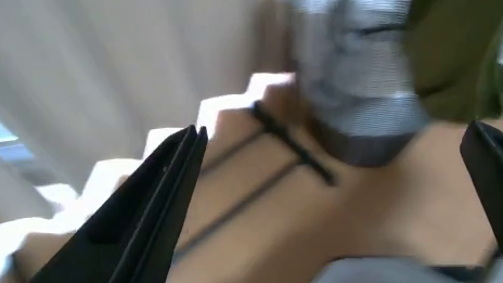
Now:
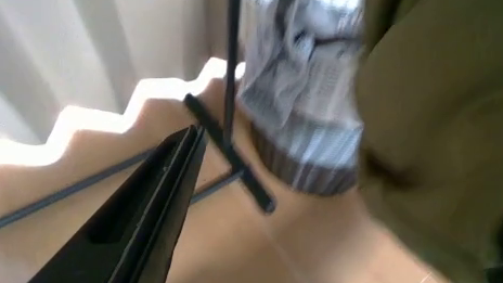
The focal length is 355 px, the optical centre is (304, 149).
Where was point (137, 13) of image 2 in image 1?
[211, 44]
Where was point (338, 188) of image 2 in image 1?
[387, 155]
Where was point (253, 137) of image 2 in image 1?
[308, 127]
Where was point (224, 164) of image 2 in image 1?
[288, 154]
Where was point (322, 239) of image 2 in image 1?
[381, 200]
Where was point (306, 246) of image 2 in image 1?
[368, 208]
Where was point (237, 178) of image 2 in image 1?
[305, 163]
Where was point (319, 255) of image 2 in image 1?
[381, 213]
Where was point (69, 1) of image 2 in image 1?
[168, 44]
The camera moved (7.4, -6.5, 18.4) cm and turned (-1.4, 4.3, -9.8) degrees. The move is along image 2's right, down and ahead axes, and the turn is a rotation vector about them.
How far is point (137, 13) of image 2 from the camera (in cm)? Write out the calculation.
Same point in image 1: (211, 44)
Lens distortion: small
Without the rotation = (211, 44) rotated by (1.4, -4.3, 9.8) degrees = (202, 15)
Disparity in x = 202 - 137 = 65 px
Pixels from centre = 202 - 304 = -102 px
Depth = (focal length * move right - pixels from centre * move ahead) / disparity = (355 * 7.4 - (-102) * 18.4) / 65 = (2627 - (-1876.8)) / 65 = 4503.8 / 65 = 69.3 cm
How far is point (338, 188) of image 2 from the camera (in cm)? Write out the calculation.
Same point in image 1: (387, 155)
Lens distortion: small
Without the rotation = (387, 155) rotated by (1.4, -4.3, 9.8) degrees = (358, 158)
Disparity in y = 158 - 188 = -30 px
Pixels from centre = 158 - 149 = 9 px
Depth = (focal length * move down - pixels from centre * move ahead) / disparity = (355 * (-6.5) - 9 * 18.4) / (-30) = (-2307.5 - 165.6) / (-30) = -2473.1 / (-30) = 82.4 cm
